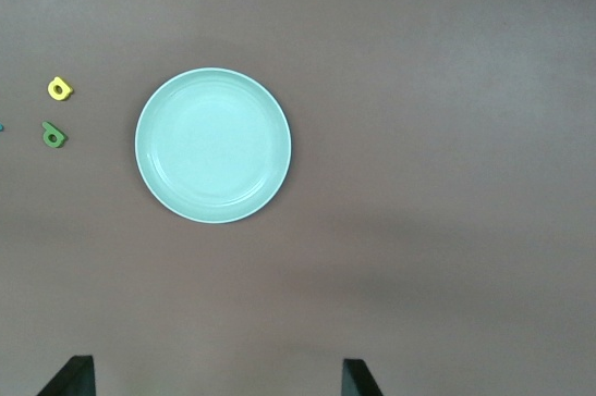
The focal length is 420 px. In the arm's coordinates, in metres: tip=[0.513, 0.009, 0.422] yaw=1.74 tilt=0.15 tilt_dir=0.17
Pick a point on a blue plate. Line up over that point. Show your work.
Blue plate: pixel (211, 132)
Spot straight below the gripper: (238, 177)
Offset right in the image ≈ -0.034 m
Offset up in the image ≈ 0.061 m
Image right, in the arm's axes = (cos(yaw), sin(yaw)) = (cos(1.74), sin(1.74)) = (-0.168, 0.986)
Image up, in the arm's axes = (-sin(yaw), cos(yaw)) = (-0.986, -0.168)
Move = offset right × image right + offset up × image up = -0.034 × (-0.168, 0.986) + 0.061 × (-0.986, -0.168) = (-0.054, -0.044) m
Goal = tip + move = (0.513, 0.009) + (-0.054, -0.044) = (0.459, -0.035) m
Length of the move = √((-0.054)² + (-0.044)²) = 0.070 m
Lined up already (within 0.02 m)? 0.070 ≥ 0.02, so no
